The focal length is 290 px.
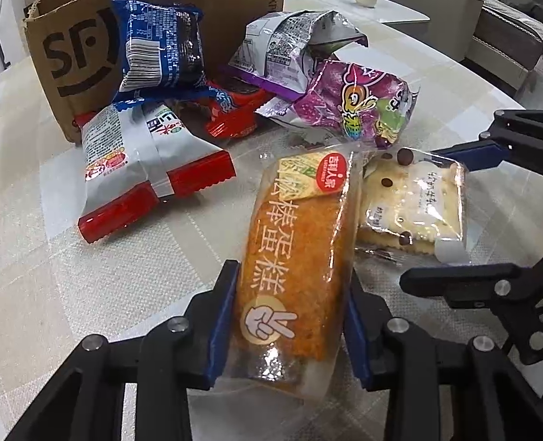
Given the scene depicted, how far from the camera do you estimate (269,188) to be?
12.9cm

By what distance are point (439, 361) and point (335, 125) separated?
169 mm

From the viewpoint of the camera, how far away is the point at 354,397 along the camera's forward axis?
13.6cm

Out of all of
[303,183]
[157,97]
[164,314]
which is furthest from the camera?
[157,97]

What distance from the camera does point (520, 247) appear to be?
19.1 cm

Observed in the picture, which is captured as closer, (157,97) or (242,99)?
(157,97)

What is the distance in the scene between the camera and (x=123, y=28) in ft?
0.54

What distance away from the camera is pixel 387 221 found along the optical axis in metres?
0.14

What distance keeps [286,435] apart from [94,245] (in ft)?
0.57

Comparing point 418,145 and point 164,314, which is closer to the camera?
point 164,314

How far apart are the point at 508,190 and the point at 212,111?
301 mm

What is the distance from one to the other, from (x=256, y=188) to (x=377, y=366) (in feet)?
0.54

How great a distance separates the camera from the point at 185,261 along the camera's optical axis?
18.2 centimetres

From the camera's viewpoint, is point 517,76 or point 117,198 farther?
point 517,76

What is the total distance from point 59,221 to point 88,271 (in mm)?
61

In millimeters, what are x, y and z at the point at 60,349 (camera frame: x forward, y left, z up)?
(141, 137, -86)

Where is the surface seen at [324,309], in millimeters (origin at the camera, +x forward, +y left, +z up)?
(100, -18, -32)

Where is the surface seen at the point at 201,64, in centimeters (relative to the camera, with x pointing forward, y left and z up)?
(20.0, 5.6, 11.9)

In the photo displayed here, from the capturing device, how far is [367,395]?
136 mm

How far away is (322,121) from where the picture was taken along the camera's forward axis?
0.20 metres

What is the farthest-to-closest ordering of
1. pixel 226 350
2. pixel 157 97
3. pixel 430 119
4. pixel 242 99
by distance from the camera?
pixel 430 119, pixel 242 99, pixel 157 97, pixel 226 350

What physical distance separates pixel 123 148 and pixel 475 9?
2.08m

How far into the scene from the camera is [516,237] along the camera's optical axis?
0.20 meters
